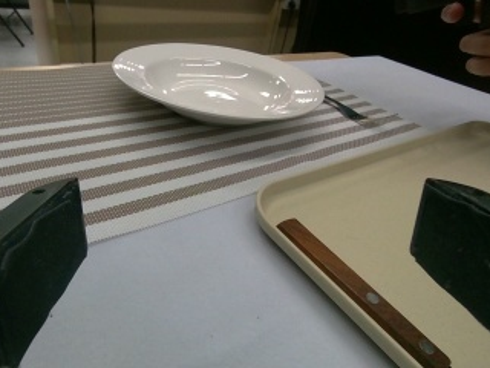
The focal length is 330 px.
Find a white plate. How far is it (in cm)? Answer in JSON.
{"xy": [227, 86], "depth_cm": 39.2}
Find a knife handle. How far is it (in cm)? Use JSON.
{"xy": [374, 304], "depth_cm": 15.7}
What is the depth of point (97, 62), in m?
1.493
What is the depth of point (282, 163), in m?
0.277
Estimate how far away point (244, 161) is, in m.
0.271
